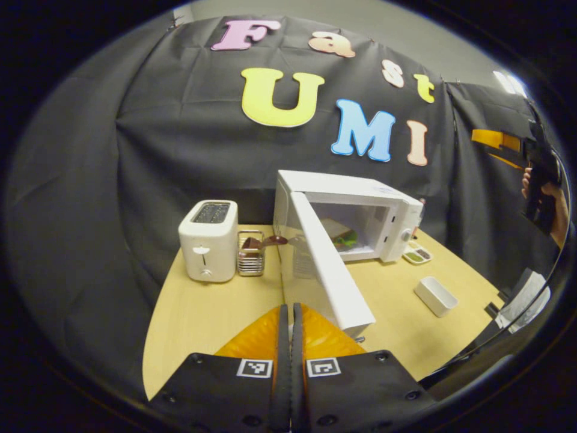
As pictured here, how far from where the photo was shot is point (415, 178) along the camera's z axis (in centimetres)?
94.0

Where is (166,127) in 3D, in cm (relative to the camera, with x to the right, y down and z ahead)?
(-44.3, -37.1, 52.6)

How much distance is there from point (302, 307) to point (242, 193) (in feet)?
2.106

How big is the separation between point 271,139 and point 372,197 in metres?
0.436

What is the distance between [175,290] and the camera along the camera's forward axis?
0.394m

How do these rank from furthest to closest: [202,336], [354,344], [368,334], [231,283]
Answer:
1. [231,283]
2. [368,334]
3. [202,336]
4. [354,344]

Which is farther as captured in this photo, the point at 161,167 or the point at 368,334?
the point at 161,167

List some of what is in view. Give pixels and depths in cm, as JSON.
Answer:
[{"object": "small white tray", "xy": [436, 296], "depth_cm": 38.0}, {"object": "tabletop", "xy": [203, 313], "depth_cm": 35.2}, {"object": "little rack", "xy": [250, 261], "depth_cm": 49.8}, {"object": "food", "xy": [344, 237], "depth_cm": 65.7}, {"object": "microwave oven", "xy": [383, 204], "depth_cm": 52.3}, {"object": "toaster", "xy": [206, 240], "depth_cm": 39.2}]

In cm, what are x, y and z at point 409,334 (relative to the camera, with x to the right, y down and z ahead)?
(30.3, 33.0, 31.8)

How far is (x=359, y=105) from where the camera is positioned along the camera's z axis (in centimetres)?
70.8

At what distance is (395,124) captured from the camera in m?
0.784

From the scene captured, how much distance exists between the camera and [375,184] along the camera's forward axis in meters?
0.662

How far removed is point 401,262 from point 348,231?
0.883 ft

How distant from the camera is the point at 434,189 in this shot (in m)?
0.955

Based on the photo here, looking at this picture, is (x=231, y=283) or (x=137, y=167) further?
(x=137, y=167)

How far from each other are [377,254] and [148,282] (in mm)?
1027

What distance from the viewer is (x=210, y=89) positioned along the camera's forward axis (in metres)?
0.528

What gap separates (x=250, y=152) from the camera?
666 millimetres
